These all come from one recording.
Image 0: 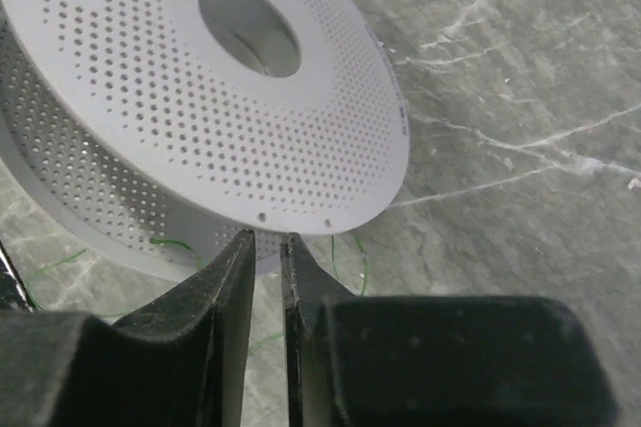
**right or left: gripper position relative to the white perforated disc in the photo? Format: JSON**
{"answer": "right"}

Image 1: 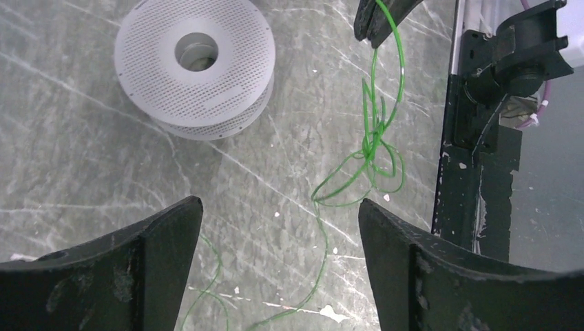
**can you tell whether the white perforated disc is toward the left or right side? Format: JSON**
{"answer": "left"}

